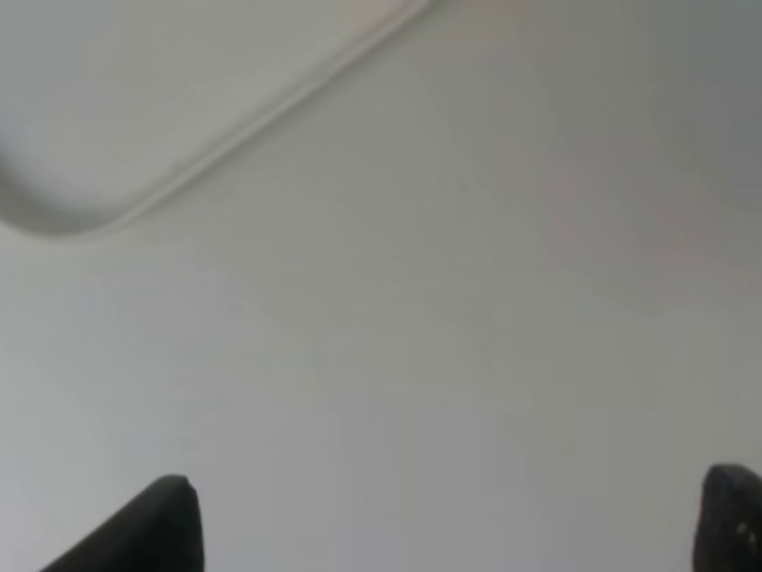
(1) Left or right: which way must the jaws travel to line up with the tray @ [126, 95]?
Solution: Left
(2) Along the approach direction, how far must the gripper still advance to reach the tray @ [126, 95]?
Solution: 0.135 metres
